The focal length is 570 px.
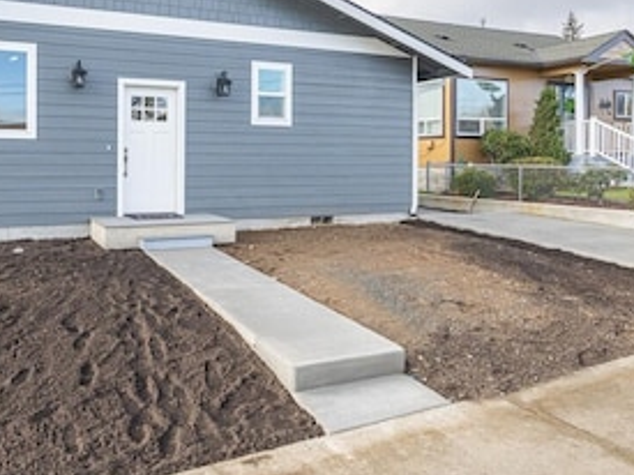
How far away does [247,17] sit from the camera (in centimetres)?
859

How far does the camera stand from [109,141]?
7.62 meters

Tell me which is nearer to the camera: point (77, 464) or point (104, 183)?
point (77, 464)

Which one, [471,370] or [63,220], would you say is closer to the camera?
[471,370]

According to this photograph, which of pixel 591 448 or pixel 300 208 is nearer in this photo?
pixel 591 448

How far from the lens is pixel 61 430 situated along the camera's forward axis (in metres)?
3.04

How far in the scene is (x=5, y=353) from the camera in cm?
368

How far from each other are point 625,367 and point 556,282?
2.30 m

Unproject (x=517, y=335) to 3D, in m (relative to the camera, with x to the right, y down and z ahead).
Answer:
(1.51, 0.73, 5.13)

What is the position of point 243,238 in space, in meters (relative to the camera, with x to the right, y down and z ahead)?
(-1.16, -0.01, 8.40)

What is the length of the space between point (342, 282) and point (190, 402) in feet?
9.40

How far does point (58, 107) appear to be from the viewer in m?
7.16

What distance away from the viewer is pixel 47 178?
7.23 metres

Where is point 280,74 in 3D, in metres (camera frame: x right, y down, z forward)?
(-0.66, -2.66, 9.06)

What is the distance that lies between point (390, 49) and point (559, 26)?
60924 mm

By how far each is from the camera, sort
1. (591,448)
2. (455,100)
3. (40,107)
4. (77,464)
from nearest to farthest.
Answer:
(77,464) < (591,448) < (40,107) < (455,100)

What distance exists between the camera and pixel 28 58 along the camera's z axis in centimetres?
683

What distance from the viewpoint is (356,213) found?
10.2m

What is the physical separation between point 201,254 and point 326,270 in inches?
59.3

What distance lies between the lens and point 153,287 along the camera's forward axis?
533 centimetres

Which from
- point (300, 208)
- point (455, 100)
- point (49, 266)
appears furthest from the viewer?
point (455, 100)

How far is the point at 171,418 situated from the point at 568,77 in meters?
17.7

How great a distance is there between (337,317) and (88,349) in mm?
1993
